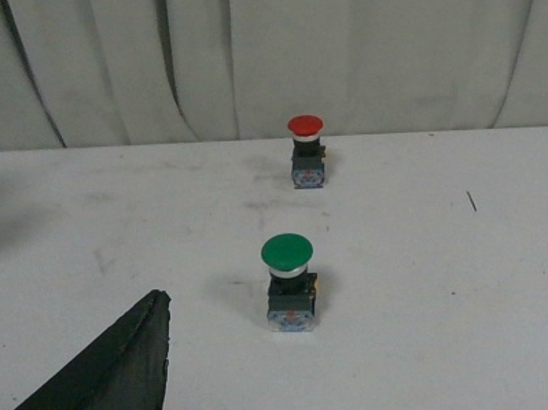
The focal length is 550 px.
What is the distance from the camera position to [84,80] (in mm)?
661

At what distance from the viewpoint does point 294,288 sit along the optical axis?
413 millimetres

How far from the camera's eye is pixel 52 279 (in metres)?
0.525

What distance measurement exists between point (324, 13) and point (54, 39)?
0.306m

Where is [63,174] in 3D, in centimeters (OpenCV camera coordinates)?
(-25.0, -3.7, 68.0)

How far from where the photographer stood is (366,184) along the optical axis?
1.997ft

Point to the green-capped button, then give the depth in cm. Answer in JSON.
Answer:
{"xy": [289, 279], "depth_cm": 40.5}

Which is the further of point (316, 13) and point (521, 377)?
point (316, 13)

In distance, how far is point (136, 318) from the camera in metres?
0.091

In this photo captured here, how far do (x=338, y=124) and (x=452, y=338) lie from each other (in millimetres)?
348

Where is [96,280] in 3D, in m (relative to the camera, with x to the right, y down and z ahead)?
(-0.159, 0.067, 0.517)

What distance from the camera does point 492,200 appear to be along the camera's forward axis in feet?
1.853

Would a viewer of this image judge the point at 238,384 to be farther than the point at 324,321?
No

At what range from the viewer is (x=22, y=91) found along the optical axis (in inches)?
26.67

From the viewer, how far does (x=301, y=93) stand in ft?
2.181

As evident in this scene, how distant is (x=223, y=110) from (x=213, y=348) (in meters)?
0.341

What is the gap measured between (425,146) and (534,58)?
16.8cm

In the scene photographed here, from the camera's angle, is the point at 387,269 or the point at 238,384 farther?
the point at 387,269
